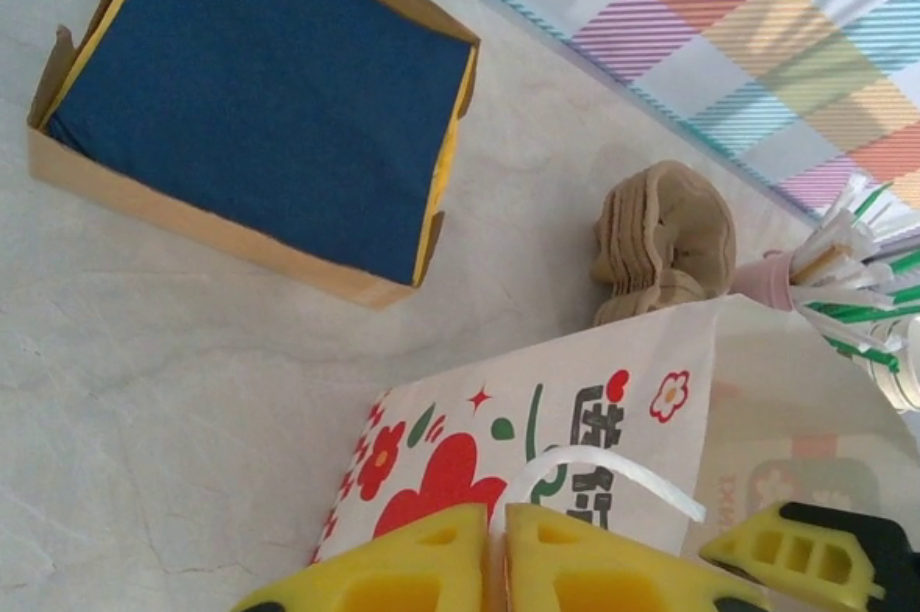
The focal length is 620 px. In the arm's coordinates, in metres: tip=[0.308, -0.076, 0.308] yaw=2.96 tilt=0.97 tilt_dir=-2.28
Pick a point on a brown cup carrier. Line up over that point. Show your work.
Brown cup carrier: pixel (650, 245)
Where the gripper would land: (161, 521)
Offset right in the picture ≈ 0.284 m
Offset up in the picture ≈ 0.193 m
Picture right, in the arm's axes = (cos(yaw), sin(yaw)) = (cos(2.96), sin(2.96)) = (-0.984, 0.181)
Picture up, in the arm's axes = (-sin(yaw), cos(yaw)) = (-0.181, -0.984)
Move = offset right · picture right + offset up · picture up = 0.284 · (-0.984, 0.181) + 0.193 · (-0.181, -0.984) = (-0.314, -0.139) m
Target = tip + move = (0.308, -0.076) + (-0.314, -0.139) = (-0.006, -0.215) m
Distance to move = √((-0.314)² + (-0.139)²) = 0.343 m
Already lined up (within 0.02 m)? 0.343 ≥ 0.02, so no
